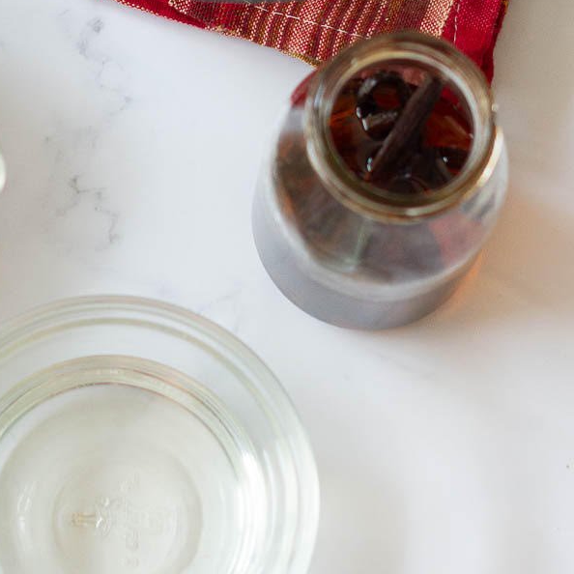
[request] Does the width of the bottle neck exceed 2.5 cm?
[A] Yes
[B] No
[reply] A
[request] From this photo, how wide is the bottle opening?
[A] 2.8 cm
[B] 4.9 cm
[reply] B
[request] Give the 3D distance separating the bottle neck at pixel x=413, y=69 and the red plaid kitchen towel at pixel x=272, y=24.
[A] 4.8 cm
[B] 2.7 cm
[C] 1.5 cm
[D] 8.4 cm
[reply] D
